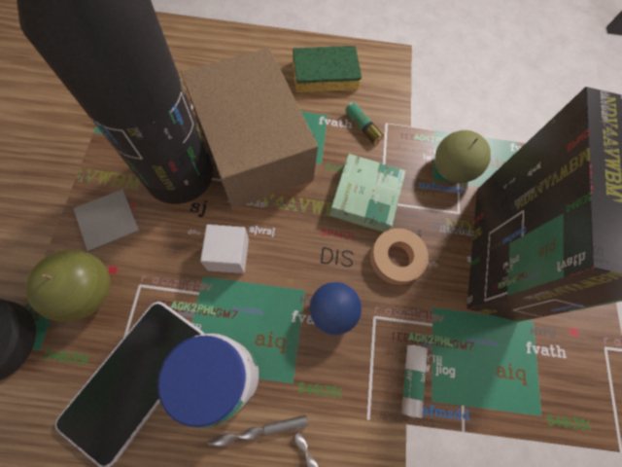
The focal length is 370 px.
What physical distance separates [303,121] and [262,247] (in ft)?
0.51

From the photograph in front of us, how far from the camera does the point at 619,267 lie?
25.6 cm

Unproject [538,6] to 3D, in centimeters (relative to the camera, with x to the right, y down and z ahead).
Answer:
(94.4, -94.0, 151.6)

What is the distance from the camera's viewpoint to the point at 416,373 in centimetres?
38.8

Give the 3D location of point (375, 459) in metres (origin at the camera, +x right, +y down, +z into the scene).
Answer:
(0.066, 0.232, 0.376)

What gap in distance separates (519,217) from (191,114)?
34.6cm

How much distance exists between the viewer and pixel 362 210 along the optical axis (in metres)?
0.44

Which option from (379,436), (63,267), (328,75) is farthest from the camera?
(328,75)

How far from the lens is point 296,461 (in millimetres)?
372

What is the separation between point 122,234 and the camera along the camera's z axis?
0.44m

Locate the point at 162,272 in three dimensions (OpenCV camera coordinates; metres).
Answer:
(-0.174, 0.046, 0.429)

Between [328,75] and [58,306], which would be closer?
[58,306]

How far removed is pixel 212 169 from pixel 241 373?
0.28 m

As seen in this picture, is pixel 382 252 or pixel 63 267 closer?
pixel 63 267

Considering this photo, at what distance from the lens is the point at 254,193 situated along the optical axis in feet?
1.46

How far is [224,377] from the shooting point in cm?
28.7

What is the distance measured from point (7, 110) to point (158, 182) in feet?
0.91

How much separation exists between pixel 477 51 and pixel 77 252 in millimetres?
1537

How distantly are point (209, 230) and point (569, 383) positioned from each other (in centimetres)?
44.0

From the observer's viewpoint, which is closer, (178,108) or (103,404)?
(178,108)

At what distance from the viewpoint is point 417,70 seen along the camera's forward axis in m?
1.36

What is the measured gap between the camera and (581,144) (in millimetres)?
299

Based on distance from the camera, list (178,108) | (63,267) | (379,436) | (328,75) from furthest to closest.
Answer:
1. (328,75)
2. (379,436)
3. (63,267)
4. (178,108)
